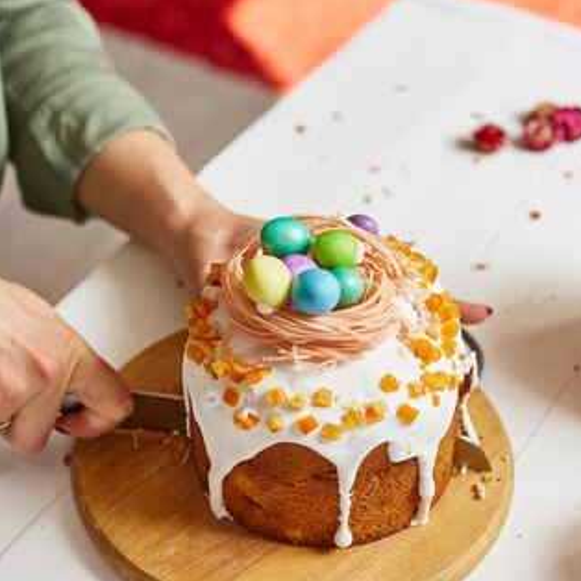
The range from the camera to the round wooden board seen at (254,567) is 119.8 centimeters.
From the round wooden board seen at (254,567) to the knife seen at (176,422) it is 11.1 centimeters.
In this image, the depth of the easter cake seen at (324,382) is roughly 116.3 centimeters.
